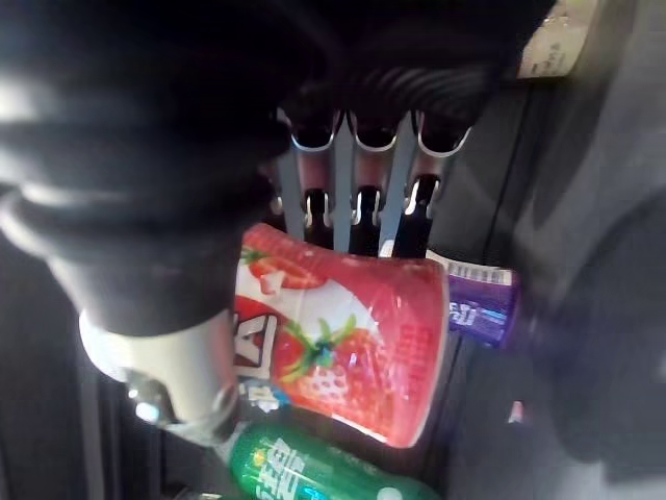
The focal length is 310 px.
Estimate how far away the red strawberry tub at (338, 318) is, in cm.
8.8
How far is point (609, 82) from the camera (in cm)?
11.7
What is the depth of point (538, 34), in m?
0.178
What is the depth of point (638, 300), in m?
0.074
